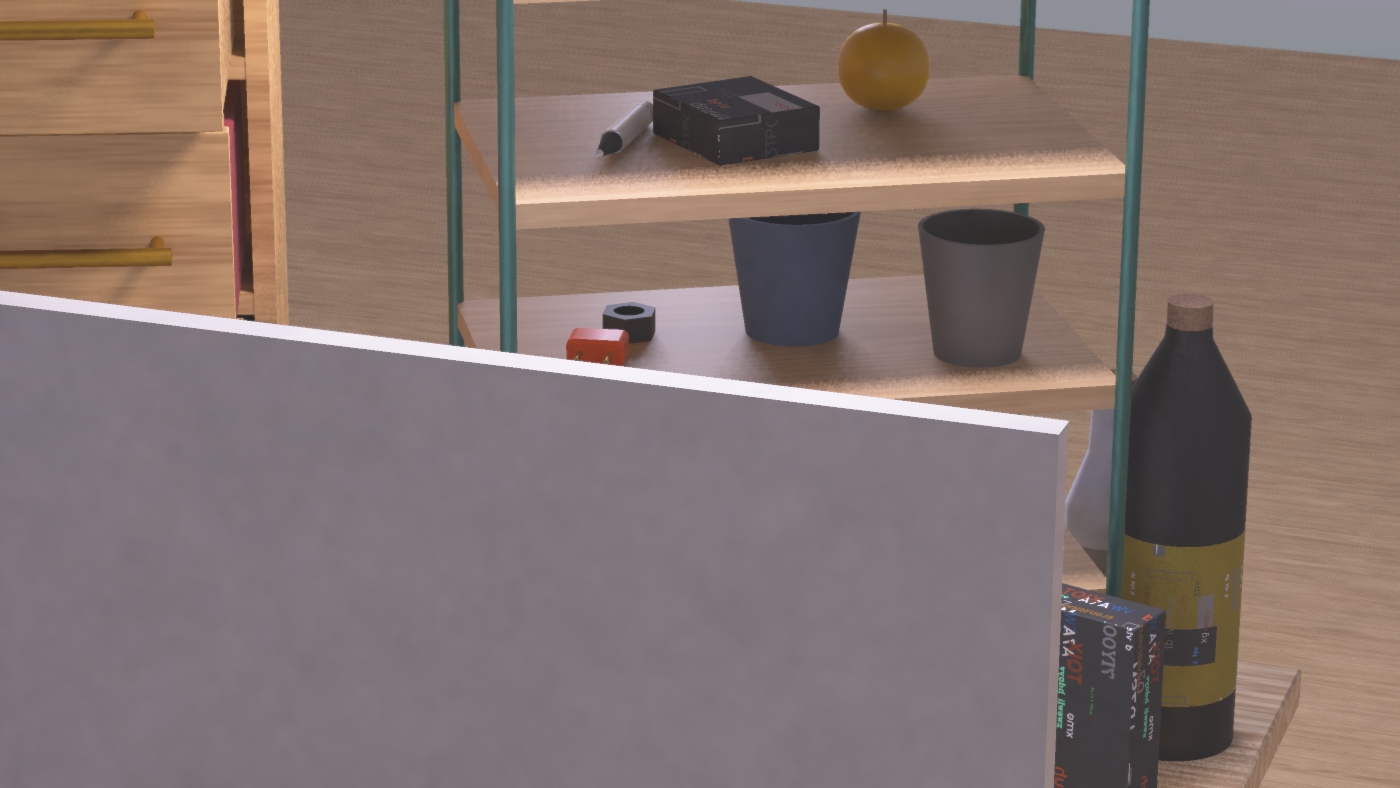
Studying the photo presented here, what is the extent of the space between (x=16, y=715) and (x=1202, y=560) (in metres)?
0.83

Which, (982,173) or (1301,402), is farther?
(1301,402)

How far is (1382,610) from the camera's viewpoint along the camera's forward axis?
4404 millimetres

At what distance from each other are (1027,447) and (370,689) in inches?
15.39

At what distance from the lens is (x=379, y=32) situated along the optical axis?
6960mm

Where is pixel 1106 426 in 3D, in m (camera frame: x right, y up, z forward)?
(0.277, -0.022, 2.561)

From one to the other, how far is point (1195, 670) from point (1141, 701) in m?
0.18

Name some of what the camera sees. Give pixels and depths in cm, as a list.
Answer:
- bottle (1189, 524): 246.9 cm
- box (736, 120): 232.2 cm

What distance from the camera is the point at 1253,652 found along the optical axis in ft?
14.06

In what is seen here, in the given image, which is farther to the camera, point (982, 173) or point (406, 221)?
point (406, 221)

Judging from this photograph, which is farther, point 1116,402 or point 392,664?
point 1116,402

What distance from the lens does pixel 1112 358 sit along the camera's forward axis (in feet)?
17.22

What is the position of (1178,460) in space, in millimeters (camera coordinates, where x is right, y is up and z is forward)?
(312, -43, 2455)

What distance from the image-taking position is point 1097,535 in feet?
8.44

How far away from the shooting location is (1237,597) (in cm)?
251.1

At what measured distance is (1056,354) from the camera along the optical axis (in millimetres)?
2418

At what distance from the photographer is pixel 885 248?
18.779 feet

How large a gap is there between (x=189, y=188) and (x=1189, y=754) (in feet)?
2.55
